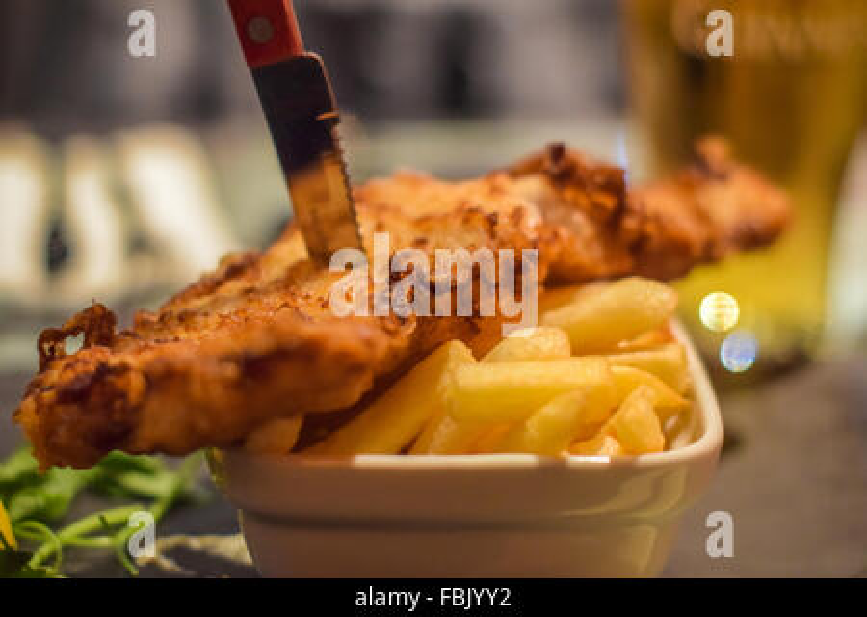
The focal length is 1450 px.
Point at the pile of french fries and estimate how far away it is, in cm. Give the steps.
Location: (534, 386)
Edges: (249, 448), (684, 351)
Size in the image = √((684 - 249)² + (448 - 351)²) = 446 px
Physical size ≈ 12.2 cm
Distance from the camera = focal length · physical size / size in the image = 1450 · 12.2 / 446 = 39.7 cm
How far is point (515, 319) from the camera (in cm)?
42.5
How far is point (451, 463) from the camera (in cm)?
38.0
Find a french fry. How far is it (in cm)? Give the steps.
Location: (399, 407)
Edges: (318, 454), (471, 351)
Size in the image = √((471 - 318)² + (454 - 351)²) = 184 px
Physical size ≈ 5.0 cm
Distance from the camera = focal length · physical size / size in the image = 1450 · 5.0 / 184 = 39.4 cm
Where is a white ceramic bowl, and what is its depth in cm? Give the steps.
Location: (474, 508)
Edges: (243, 523), (702, 492)
Size in the image = √((702 - 243)² + (523 - 492)²) = 460 px
Physical size ≈ 12.4 cm
Distance from the camera = focal length · physical size / size in the image = 1450 · 12.4 / 460 = 39.1 cm
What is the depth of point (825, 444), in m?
0.55
